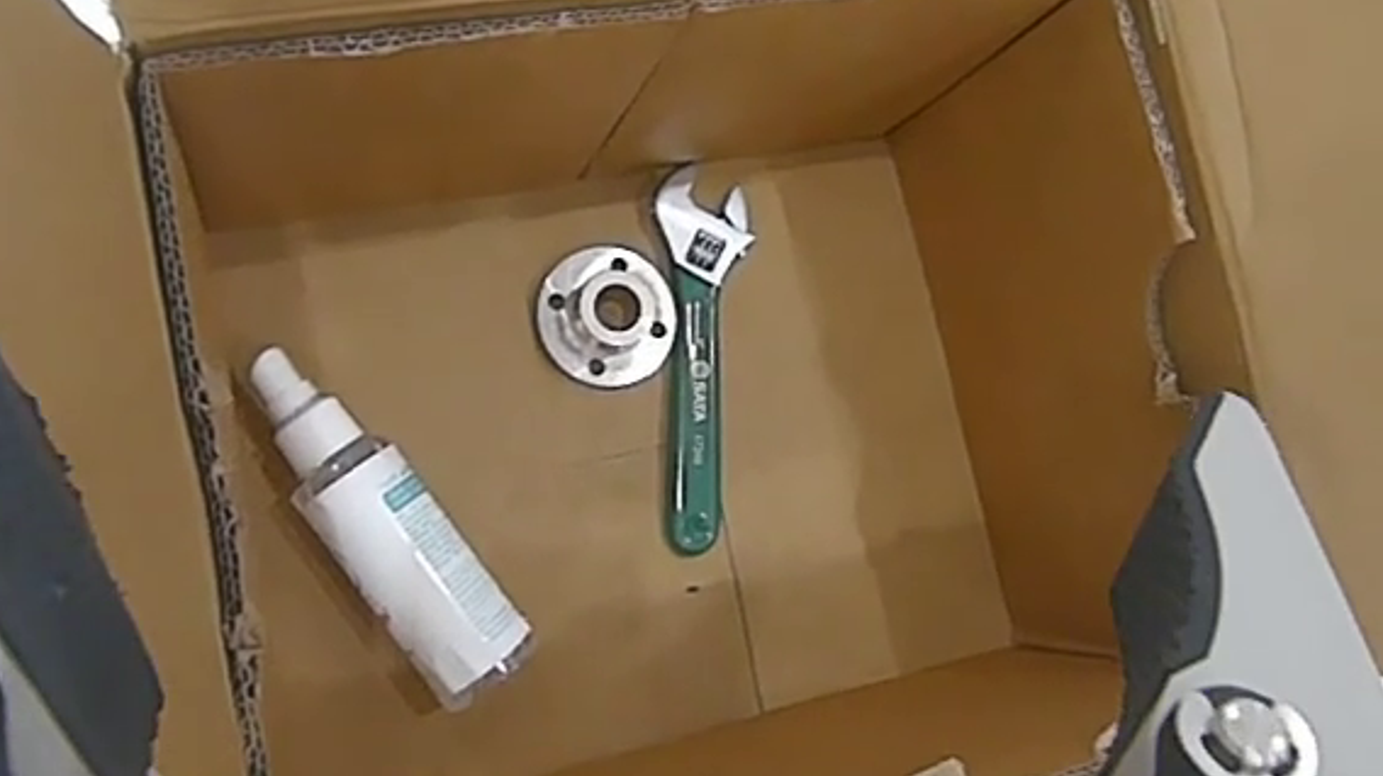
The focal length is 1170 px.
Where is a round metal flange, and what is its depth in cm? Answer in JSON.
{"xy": [607, 307], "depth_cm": 43.2}
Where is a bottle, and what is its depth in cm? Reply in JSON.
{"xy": [359, 495], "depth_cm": 37.3}
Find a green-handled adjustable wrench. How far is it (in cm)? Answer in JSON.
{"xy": [704, 244], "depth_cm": 43.8}
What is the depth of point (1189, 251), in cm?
34.7
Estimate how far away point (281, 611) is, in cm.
39.8
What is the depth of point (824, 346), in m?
0.46
